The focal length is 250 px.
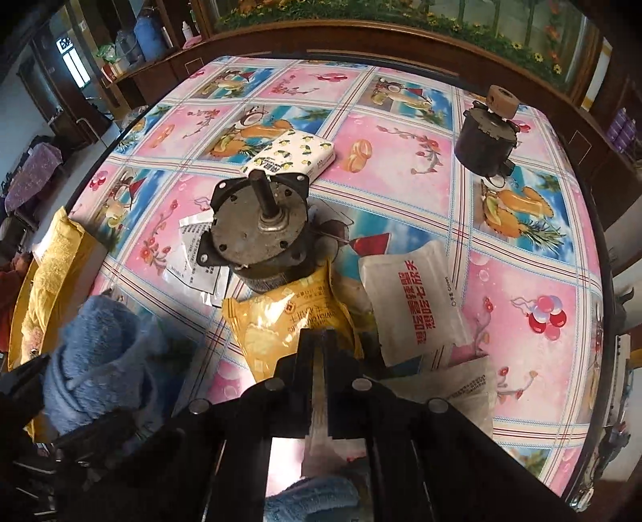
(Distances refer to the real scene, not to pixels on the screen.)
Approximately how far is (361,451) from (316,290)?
10.9 centimetres

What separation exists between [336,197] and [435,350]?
14.3 cm

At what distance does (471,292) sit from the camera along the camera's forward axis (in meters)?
0.161

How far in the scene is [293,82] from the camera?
0.992 ft

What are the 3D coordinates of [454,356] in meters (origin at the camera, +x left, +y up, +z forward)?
(-0.094, -0.058, 0.146)

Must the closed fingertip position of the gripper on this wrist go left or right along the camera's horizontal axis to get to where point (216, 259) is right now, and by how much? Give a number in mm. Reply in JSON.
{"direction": "left", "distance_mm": 55}

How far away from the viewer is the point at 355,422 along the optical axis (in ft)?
0.235

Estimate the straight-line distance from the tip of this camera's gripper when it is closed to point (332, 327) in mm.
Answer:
10

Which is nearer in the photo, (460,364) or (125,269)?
(460,364)

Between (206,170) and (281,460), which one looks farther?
(206,170)

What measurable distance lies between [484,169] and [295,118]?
0.729 ft

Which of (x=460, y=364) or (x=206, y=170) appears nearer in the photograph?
(x=460, y=364)

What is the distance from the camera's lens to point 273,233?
0.127 meters

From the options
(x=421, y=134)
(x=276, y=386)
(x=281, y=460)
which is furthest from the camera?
(x=421, y=134)

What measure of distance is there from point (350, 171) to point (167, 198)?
0.639 feet

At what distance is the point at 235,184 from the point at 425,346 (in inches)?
6.14

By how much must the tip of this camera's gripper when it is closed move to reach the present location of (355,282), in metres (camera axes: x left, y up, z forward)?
(-0.025, 0.030, 0.043)

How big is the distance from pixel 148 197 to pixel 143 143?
0.153 meters

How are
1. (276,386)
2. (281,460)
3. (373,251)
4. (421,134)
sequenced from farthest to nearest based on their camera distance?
1. (421,134)
2. (373,251)
3. (281,460)
4. (276,386)

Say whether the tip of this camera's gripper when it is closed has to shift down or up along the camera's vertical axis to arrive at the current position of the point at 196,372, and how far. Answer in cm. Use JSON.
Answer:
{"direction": "down", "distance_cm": 3.7}

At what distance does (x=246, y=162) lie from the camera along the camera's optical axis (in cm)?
23.0

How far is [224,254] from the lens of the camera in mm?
125

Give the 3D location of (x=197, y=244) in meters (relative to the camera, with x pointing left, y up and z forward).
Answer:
(0.092, 0.021, 0.172)

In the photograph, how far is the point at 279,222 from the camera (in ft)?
0.417

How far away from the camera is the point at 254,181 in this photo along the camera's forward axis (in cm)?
10.0

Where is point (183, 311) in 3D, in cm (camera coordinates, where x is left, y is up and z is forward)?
(10.7, -3.1, 17.3)

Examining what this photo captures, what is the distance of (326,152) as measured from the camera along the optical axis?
0.195m
